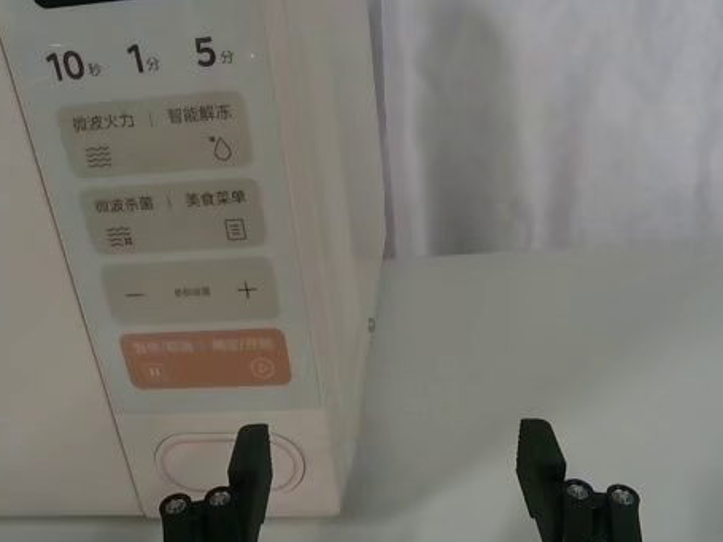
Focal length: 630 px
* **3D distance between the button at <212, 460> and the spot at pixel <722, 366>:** 26.7 centimetres
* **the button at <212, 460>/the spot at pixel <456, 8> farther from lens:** The spot at pixel <456, 8>
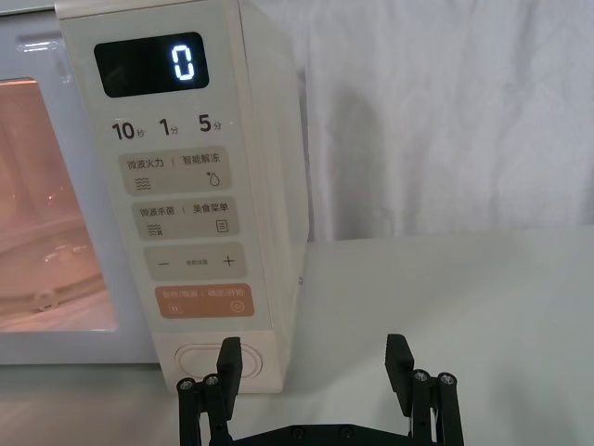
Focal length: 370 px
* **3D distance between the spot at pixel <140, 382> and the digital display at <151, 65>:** 23.3 centimetres
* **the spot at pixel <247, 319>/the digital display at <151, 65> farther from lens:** The spot at pixel <247, 319>
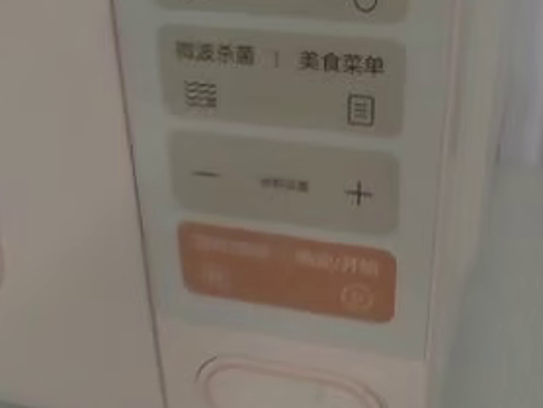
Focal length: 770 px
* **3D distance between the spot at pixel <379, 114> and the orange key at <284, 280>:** 5.5 centimetres
